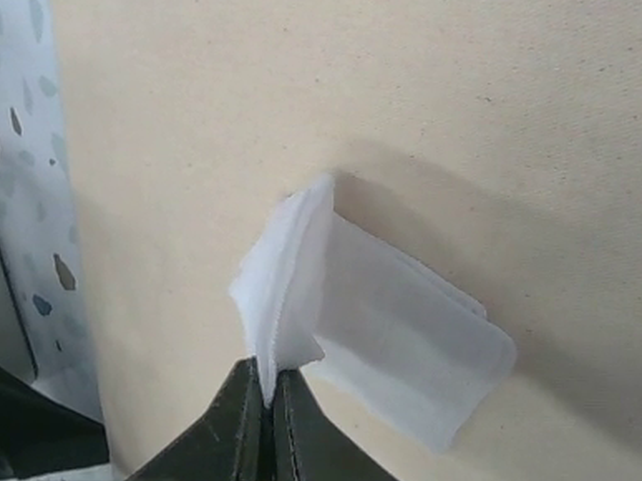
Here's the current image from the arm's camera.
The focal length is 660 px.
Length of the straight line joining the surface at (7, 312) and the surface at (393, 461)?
0.244 m.
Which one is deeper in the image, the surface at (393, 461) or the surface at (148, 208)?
The surface at (148, 208).
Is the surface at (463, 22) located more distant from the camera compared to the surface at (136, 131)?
No.
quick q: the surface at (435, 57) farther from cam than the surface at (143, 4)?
No.
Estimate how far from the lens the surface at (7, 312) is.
0.335 m.
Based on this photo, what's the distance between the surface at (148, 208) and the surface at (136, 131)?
0.027 m.
